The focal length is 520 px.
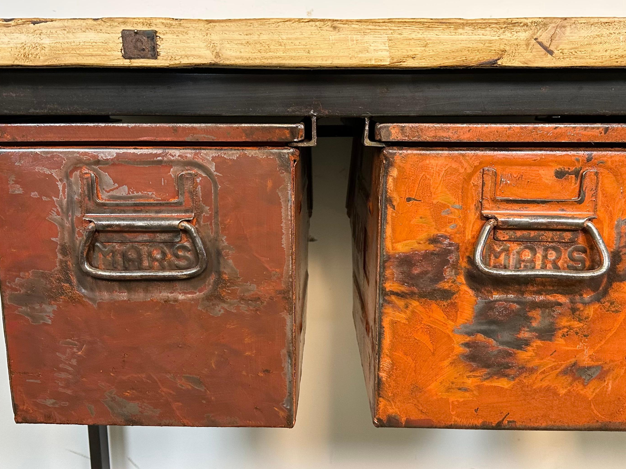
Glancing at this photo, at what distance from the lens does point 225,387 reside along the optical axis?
0.66 m

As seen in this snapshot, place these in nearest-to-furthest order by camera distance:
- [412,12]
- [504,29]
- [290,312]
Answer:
1. [504,29]
2. [290,312]
3. [412,12]

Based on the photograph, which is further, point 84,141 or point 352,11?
point 352,11

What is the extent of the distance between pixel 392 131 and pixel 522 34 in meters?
0.17

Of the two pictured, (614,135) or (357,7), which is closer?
(614,135)

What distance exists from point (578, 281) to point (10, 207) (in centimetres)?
69

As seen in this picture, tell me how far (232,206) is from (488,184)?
303 mm

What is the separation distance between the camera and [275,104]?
23.8 inches

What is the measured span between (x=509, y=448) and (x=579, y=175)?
0.80m

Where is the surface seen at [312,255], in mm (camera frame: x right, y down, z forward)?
(0, 45, 1080)

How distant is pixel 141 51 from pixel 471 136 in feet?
1.25

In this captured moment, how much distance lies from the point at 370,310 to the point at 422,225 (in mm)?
157

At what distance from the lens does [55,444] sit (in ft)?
4.00

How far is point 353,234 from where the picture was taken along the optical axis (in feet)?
3.22

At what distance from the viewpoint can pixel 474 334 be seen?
0.63 m

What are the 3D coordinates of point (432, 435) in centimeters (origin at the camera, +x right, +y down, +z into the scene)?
(27, 45, 115)

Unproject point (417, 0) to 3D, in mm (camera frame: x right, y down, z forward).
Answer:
(202, -454, 990)

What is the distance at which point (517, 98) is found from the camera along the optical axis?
59 cm

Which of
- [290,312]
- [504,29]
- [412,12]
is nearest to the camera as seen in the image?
[504,29]

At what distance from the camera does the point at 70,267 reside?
0.64 m

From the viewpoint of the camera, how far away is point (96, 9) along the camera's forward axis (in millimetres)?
1022

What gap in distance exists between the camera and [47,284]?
0.65 metres
